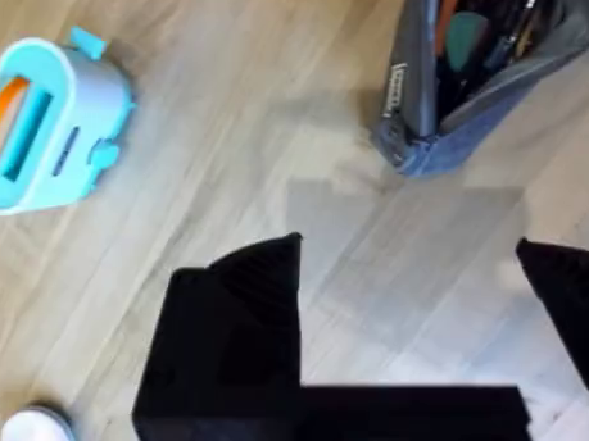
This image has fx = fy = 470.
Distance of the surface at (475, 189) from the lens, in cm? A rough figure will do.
38 cm or so.
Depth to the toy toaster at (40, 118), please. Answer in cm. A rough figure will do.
It's 34 cm away.
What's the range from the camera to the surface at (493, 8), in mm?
I'd estimate 322 mm.
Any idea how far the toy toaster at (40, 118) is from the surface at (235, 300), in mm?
roughly 276 mm
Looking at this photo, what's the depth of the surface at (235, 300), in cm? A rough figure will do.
Around 15 cm.
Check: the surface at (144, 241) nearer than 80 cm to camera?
yes
